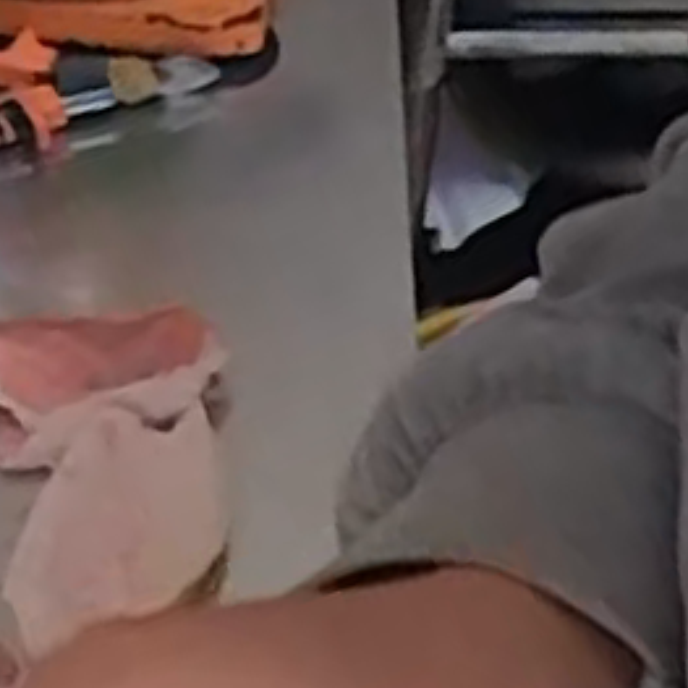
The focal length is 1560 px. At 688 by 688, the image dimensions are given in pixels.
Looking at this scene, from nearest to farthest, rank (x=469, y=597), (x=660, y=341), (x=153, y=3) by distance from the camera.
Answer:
(x=469, y=597)
(x=660, y=341)
(x=153, y=3)

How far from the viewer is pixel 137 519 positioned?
0.57 meters

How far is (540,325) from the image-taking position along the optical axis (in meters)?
0.30

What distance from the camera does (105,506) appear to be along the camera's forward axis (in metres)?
0.56

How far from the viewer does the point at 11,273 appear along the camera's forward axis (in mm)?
703

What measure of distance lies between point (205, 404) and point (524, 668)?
369mm

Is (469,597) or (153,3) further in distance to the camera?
(153,3)

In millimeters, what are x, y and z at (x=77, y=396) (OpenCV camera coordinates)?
(-103, 20, 596)

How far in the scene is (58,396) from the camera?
0.59 metres

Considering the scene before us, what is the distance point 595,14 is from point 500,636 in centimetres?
74.7

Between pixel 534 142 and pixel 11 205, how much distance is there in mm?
763

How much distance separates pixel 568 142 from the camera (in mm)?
1367

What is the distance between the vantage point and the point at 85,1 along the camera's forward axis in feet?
2.20

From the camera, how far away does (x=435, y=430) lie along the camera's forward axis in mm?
315

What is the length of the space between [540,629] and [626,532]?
0.113 feet

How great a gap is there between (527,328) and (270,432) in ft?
1.73

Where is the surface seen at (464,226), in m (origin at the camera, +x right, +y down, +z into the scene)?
(0.108, -0.107, 1.410)

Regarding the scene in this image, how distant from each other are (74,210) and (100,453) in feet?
0.55

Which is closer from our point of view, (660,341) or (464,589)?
(464,589)

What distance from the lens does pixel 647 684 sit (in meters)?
0.25

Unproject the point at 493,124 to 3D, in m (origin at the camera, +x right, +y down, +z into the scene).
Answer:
(0.130, -0.192, 1.361)

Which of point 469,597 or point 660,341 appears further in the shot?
point 660,341

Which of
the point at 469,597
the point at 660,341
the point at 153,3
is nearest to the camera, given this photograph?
the point at 469,597
